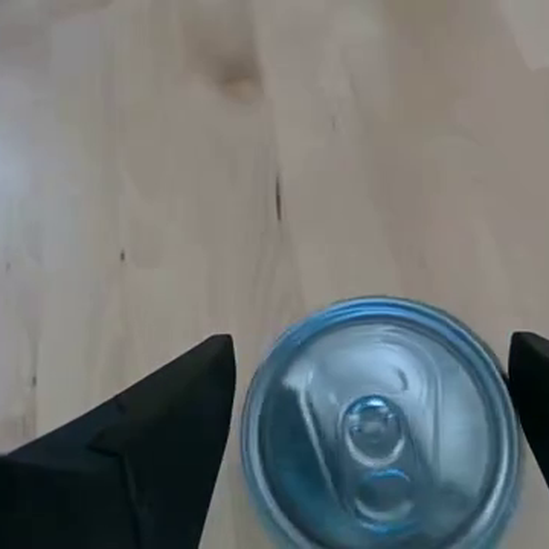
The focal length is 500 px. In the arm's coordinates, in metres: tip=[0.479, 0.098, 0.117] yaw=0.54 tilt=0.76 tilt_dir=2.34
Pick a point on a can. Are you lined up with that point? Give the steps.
Can: at (374, 420)
Spot straight below the gripper: (372, 362)
Offset right in the image ≈ 0.000 m
Offset up in the image ≈ -0.013 m
Image right, in the arm's axes = (cos(yaw), sin(yaw)) = (cos(0.54), sin(0.54)) = (0.858, 0.514)
Image up, in the arm's axes = (-sin(yaw), cos(yaw)) = (-0.514, 0.858)
Move = offset right × image right + offset up × image up = 0.000 × (0.858, 0.514) + (-0.013) × (-0.514, 0.858) = (0.007, -0.011) m
Goal = tip + move = (0.479, 0.098) + (0.007, -0.011) = (0.486, 0.087) m
Distance to move = √(0.007² + (-0.011)²) = 0.013 m
Lined up (within 0.02 m)? 0.013 < 0.02, so yes
